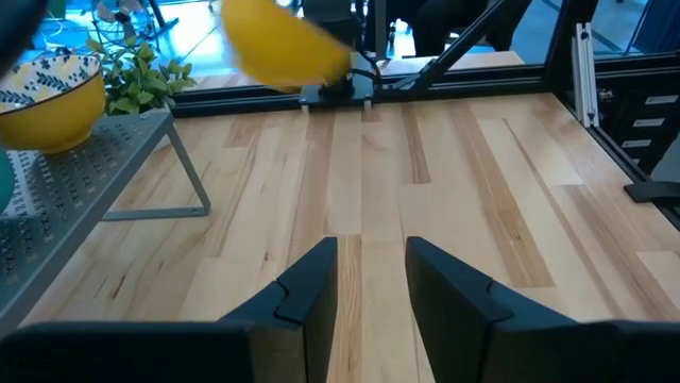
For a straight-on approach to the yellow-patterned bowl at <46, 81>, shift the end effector two hundred ninety-seven millimetres to the left and forty-six millimetres up.
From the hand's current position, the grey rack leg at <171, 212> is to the left.
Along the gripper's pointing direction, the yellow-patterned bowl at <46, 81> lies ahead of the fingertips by two hundred forty-eight millimetres.
